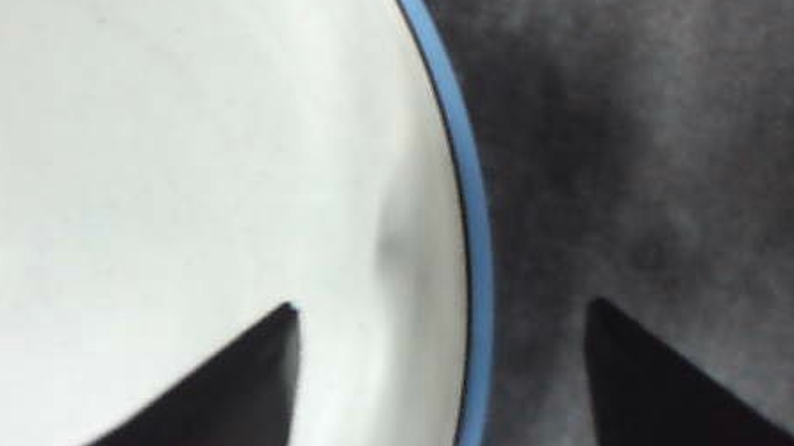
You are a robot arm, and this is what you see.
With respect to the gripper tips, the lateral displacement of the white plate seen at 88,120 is 2.9 in left.
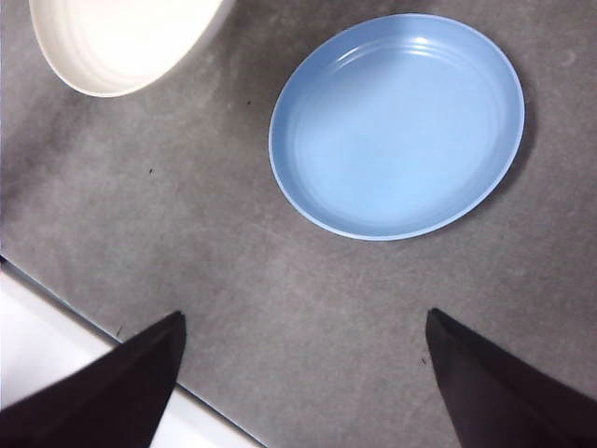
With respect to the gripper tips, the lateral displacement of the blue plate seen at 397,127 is 3.0 in right.
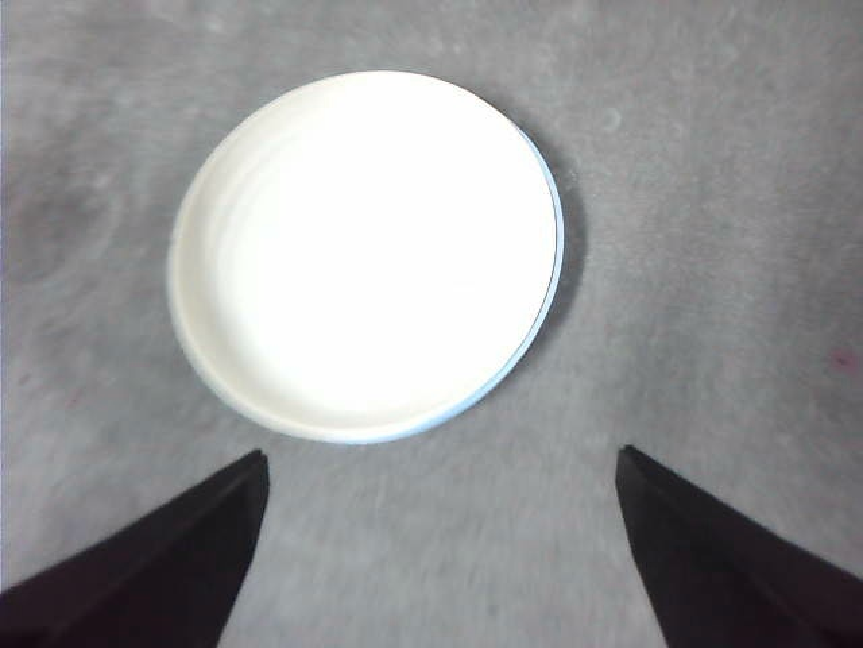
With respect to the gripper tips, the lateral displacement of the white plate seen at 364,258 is 1.8 in left.
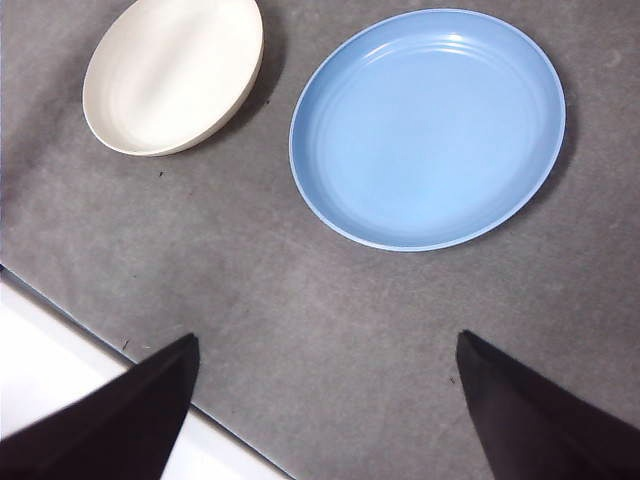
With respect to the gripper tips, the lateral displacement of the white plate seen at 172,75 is 6.2 in left.
